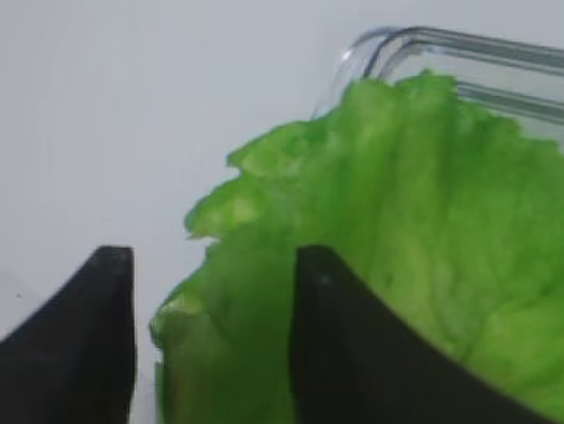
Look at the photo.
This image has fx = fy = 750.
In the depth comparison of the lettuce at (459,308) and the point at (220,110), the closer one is the lettuce at (459,308).
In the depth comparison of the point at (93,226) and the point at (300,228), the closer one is the point at (300,228).
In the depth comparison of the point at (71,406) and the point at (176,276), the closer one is the point at (71,406).
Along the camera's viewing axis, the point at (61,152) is 0.323 metres out.
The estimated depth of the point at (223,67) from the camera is 0.290 metres.
